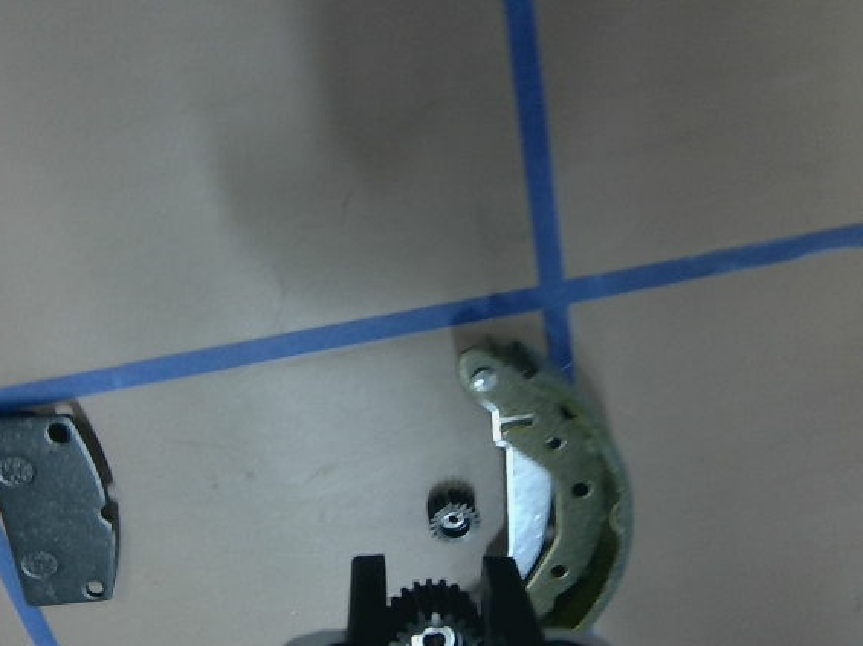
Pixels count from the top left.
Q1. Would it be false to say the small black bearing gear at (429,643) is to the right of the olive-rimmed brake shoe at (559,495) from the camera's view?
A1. Yes

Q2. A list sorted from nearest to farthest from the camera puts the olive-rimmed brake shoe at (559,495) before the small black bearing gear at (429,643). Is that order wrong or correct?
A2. Wrong

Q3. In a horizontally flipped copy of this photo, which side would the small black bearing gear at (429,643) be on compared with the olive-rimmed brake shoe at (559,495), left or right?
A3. Right

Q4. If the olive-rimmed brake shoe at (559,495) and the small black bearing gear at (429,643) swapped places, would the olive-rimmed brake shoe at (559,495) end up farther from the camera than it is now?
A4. No

